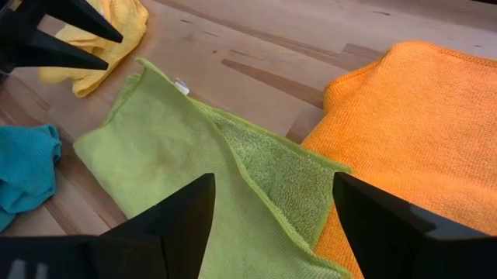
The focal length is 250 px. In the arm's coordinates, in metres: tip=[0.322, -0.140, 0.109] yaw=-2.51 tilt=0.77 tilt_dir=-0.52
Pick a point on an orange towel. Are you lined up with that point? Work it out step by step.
Orange towel: pixel (406, 128)
Going straight down, the gripper lands at: (313, 201)
Gap right in the image: about 0.074 m
Gap up in the image: about 0.055 m
Image right, in the arm's axes = (cos(yaw), sin(yaw)) = (cos(-2.51), sin(-2.51)) = (-0.807, -0.590)
Image up, in the arm's axes = (-sin(yaw), cos(yaw)) = (0.590, -0.807)
Move = gap right * image right + gap up * image up = 0.074 * (-0.807, -0.590) + 0.055 * (0.590, -0.807) = (-0.027, -0.088) m
Goal = tip + move = (0.322, -0.140) + (-0.027, -0.088) = (0.295, -0.228) m
Distance to move = sqrt((-0.027)^2 + (-0.088)^2) = 0.092 m
Lined up (within 0.02 m)? 0.092 >= 0.02, so no
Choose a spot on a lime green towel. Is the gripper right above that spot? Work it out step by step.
Lime green towel: pixel (168, 139)
Going straight down, the gripper lands at: (313, 201)
Gap right in the image: about -0.160 m
Gap up in the image: about 0.075 m
Image right, in the arm's axes = (cos(yaw), sin(yaw)) = (cos(-2.51), sin(-2.51)) = (-0.807, -0.590)
Image up, in the arm's axes = (-sin(yaw), cos(yaw)) = (0.590, -0.807)
Move = gap right * image right + gap up * image up = -0.160 * (-0.807, -0.590) + 0.075 * (0.590, -0.807) = (0.173, 0.034) m
Goal = tip + move = (0.322, -0.140) + (0.173, 0.034) = (0.495, -0.106) m
Distance to move = sqrt(0.173^2 + 0.034^2) = 0.176 m
Lined up (within 0.02 m)? 0.176 >= 0.02, so no
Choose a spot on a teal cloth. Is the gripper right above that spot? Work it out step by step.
Teal cloth: pixel (29, 144)
Going straight down, the gripper lands at: (313, 201)
Gap right in the image: about -0.331 m
Gap up in the image: about 0.075 m
Image right, in the arm's axes = (cos(yaw), sin(yaw)) = (cos(-2.51), sin(-2.51)) = (-0.807, -0.590)
Image up, in the arm's axes = (-sin(yaw), cos(yaw)) = (0.590, -0.807)
Move = gap right * image right + gap up * image up = -0.331 * (-0.807, -0.590) + 0.075 * (0.590, -0.807) = (0.311, 0.135) m
Goal = tip + move = (0.322, -0.140) + (0.311, 0.135) = (0.633, -0.005) m
Distance to move = sqrt(0.311^2 + 0.135^2) = 0.339 m
Lined up (within 0.02 m)? 0.339 >= 0.02, so no
